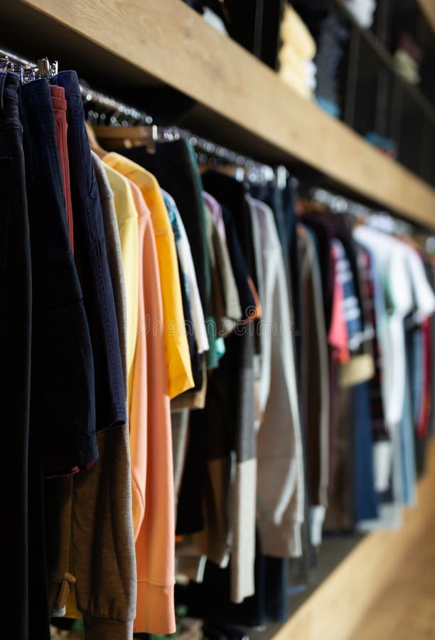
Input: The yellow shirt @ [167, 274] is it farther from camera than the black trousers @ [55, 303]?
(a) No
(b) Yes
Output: b
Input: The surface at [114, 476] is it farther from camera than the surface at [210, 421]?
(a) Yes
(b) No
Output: b
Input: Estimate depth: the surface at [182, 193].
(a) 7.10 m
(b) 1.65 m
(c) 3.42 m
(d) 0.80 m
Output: b
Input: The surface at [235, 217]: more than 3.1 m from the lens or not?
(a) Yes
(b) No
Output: b
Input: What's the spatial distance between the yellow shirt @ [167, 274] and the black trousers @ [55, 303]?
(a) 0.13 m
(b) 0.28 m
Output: b
